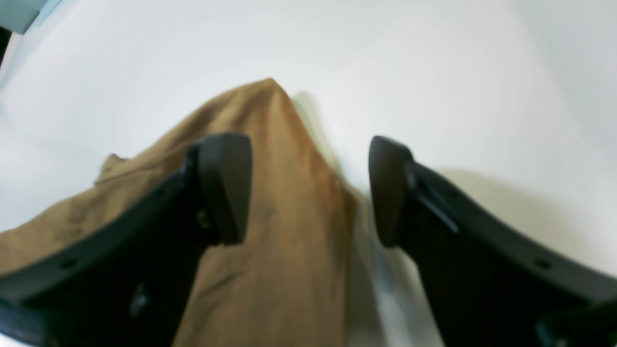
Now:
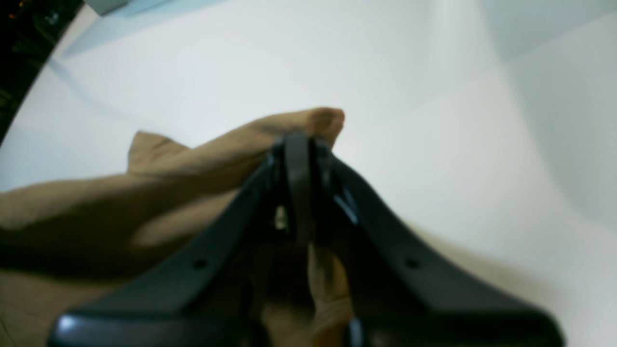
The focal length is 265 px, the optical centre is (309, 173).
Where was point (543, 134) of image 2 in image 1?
[550, 53]
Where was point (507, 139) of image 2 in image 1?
[495, 72]
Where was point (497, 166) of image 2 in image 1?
[485, 120]
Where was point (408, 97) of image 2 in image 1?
[346, 41]
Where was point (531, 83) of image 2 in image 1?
out of view
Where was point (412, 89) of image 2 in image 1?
[350, 26]
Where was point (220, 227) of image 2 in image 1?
on the gripper
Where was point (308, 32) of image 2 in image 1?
out of view
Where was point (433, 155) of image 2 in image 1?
[392, 122]
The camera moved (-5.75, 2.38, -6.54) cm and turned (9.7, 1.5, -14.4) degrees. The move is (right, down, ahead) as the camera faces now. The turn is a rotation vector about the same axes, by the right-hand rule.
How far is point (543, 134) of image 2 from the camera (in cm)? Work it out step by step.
In image 1: (550, 53)
Lens distortion: small
Corrected for the turn = (550, 53) rotated by (-9.7, -1.5, 14.4) degrees = (544, 163)
Disparity in y = 163 - 134 = 29 px
Pixels from centre = 163 - 173 = -10 px
Depth = (focal length * move down - pixels from centre * move ahead) / disparity = (265 * 2.38 - (-10) * (-6.54)) / 29 = (630.7 - 65.4) / 29 = 565.3 / 29 = 19.5 cm
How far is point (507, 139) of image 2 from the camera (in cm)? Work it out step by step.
In image 1: (495, 72)
Lens distortion: small
Corrected for the turn = (495, 72) rotated by (-9.7, -1.5, 14.4) degrees = (492, 167)
Disparity in y = 167 - 139 = 28 px
Pixels from centre = 167 - 173 = -6 px
Depth = (focal length * move down - pixels from centre * move ahead) / disparity = (265 * 2.38 - (-6) * (-6.54)) / 28 = (630.7 - 39.24) / 28 = 591.46 / 28 = 21.1 cm
